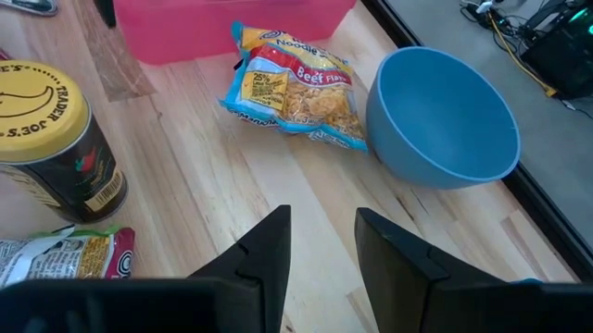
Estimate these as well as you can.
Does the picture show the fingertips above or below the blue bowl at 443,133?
The fingertips appear below the blue bowl at 443,133 in the picture.
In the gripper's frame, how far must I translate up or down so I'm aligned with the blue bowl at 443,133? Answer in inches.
It's 1.1 in down.
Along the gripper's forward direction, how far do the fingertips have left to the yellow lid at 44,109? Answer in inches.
About 1.5 in.
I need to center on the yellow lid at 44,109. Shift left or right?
I'm going with left.
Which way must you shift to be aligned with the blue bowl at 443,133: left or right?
Pretty sure it's right.
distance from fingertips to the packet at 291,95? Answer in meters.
approx 0.174 m
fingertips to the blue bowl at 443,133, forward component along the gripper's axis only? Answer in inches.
Around 9.2 in forward.
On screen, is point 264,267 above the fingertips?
No.
